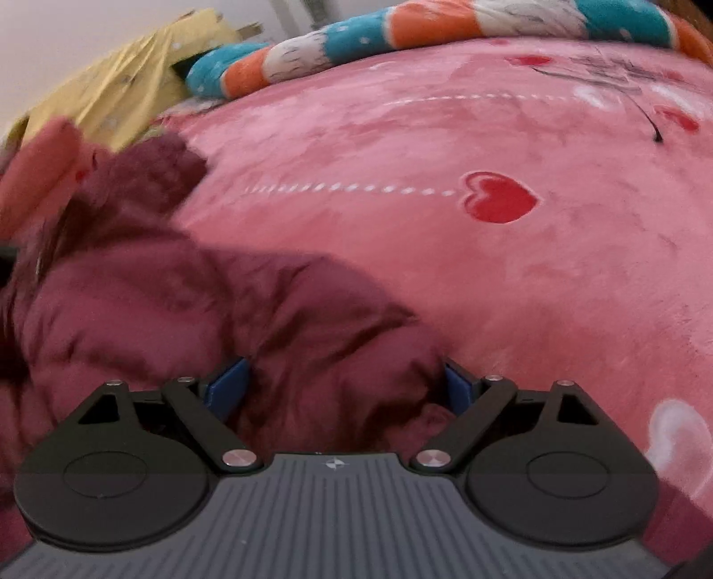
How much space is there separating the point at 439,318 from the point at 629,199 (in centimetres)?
18.8

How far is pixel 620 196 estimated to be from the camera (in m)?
0.189

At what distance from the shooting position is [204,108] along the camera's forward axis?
1.079 meters

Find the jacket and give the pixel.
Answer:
(156,303)

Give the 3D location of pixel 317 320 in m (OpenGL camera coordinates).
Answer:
(-0.016, -0.009, -0.151)

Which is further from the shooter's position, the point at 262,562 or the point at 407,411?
the point at 407,411

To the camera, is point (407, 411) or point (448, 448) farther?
point (407, 411)

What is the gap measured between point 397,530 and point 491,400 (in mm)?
51

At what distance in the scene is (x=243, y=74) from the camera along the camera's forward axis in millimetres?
949

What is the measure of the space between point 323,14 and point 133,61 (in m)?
1.360

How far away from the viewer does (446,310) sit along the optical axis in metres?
0.180

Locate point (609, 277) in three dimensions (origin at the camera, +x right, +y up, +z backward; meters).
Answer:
(0.152, 0.014, -0.156)

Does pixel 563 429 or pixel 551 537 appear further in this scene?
pixel 563 429

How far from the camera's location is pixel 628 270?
15.3cm

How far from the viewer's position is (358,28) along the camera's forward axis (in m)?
0.711

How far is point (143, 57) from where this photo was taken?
998mm

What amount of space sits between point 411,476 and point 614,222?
22.7 cm

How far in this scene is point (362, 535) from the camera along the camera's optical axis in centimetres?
4.5
